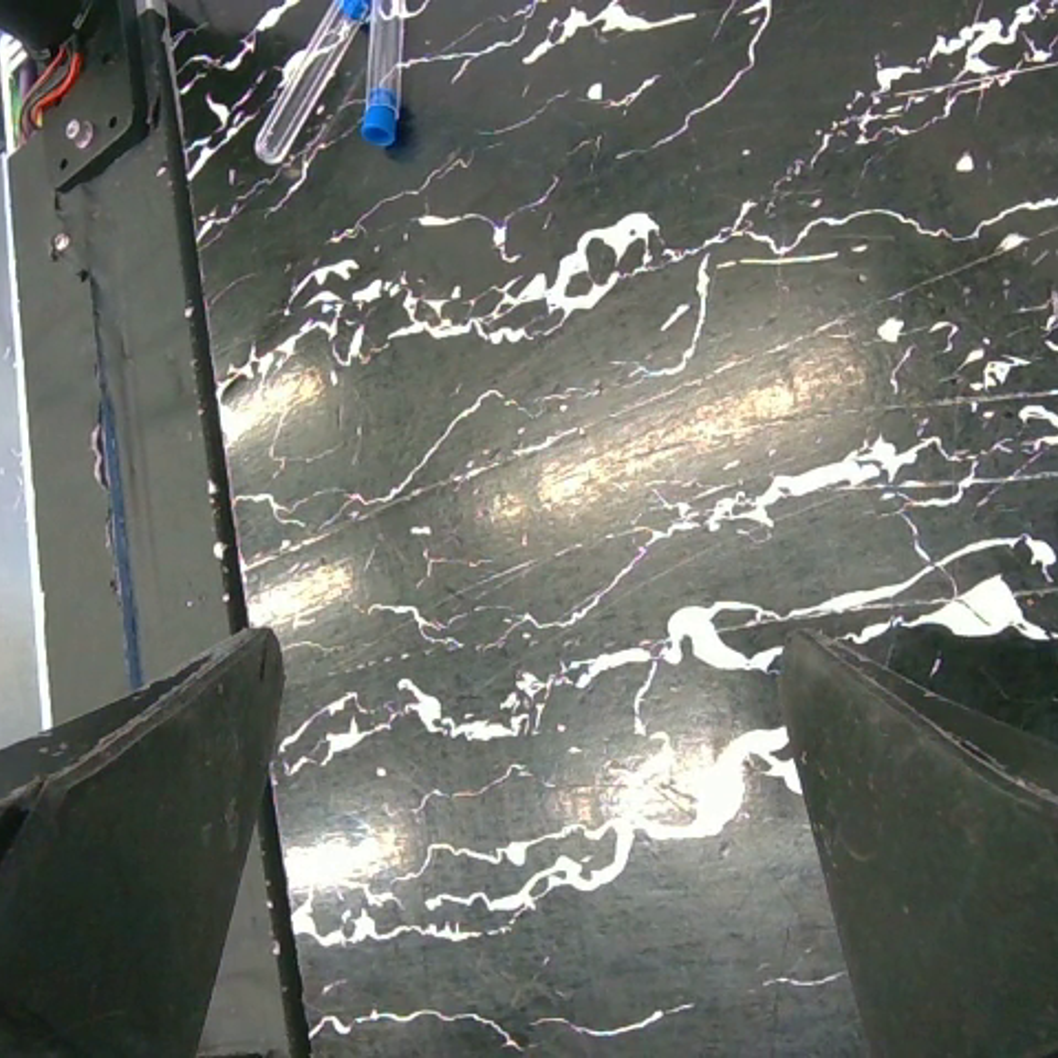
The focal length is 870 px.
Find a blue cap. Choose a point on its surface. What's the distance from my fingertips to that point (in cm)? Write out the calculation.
Where the fingertips would meet: at (527, 651), depth ≈ 14.9 cm
Blue cap: at (380, 120), depth ≈ 32.9 cm
Forward = object depth - fingertip depth = 32.9 - 14.9 = 18.0 cm
Right of the fingertips ≈ -5.9 cm
Down from the fingertips ≈ -18.0 cm
Straight-line distance = √(forward² + right² + down²) = √(18.0² + (-5.9)² + (-18.0)²) = 26.1 cm
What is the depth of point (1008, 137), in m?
0.230
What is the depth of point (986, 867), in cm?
8.1
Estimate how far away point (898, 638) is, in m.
0.229
